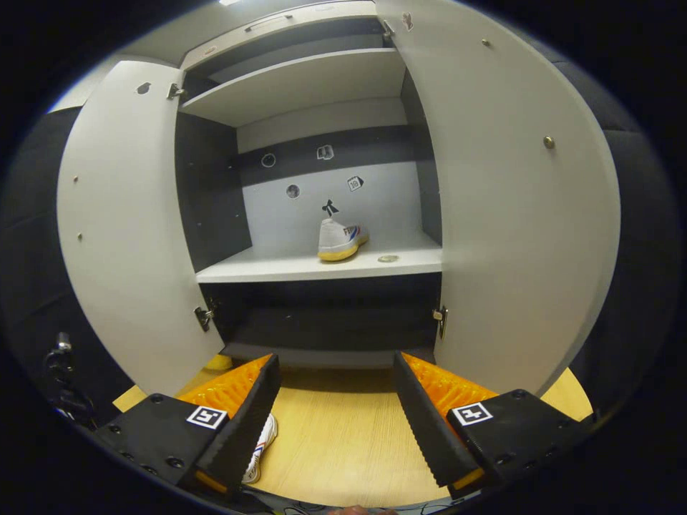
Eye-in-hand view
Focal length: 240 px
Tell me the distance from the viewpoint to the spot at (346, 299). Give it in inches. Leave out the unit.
25.0
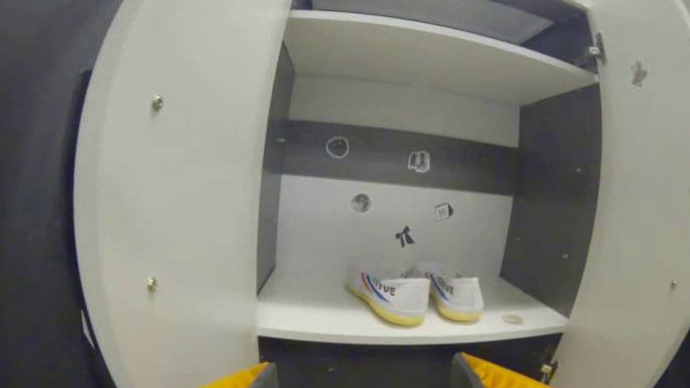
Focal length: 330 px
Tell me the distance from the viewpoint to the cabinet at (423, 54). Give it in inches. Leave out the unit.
19.9
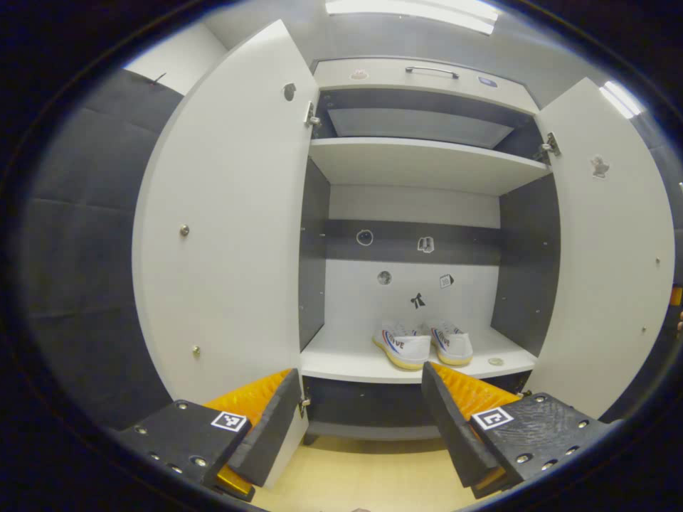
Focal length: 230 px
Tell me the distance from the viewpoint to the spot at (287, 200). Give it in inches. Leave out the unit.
12.8
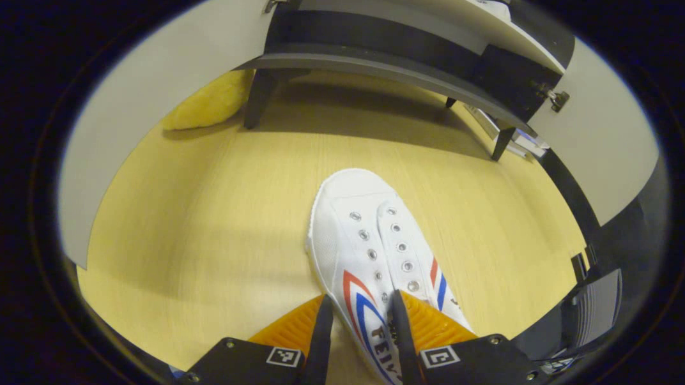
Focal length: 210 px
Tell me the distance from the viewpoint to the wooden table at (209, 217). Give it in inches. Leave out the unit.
7.0
